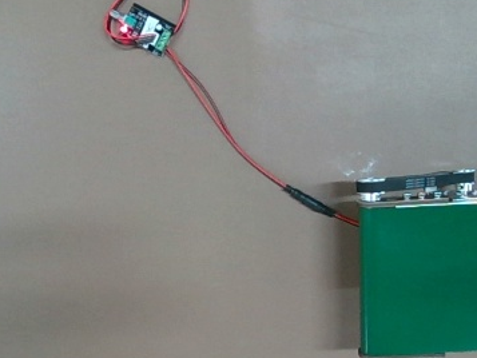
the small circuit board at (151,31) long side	52 mm
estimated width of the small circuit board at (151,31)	34 mm
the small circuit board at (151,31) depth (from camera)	520 mm
